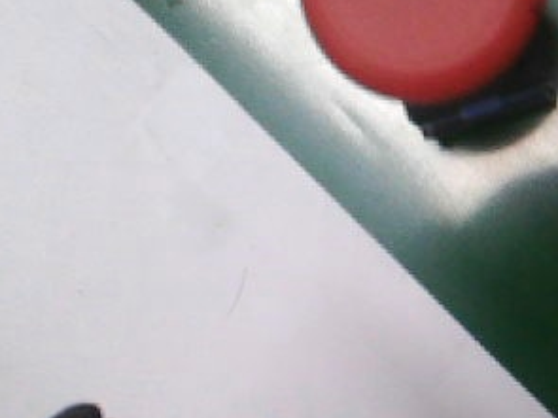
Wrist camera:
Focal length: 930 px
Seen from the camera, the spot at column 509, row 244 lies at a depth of 20.7 cm.
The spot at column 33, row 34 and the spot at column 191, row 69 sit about 5.4 cm from each other.
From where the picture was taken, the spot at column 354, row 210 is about 21.9 cm away.
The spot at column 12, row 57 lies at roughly 31.7 cm from the camera.
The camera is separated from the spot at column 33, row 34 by 31.5 cm.
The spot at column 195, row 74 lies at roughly 30.1 cm from the camera.
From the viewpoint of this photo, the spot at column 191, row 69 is 30.2 cm away.
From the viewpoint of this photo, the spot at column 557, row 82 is 20.3 cm away.
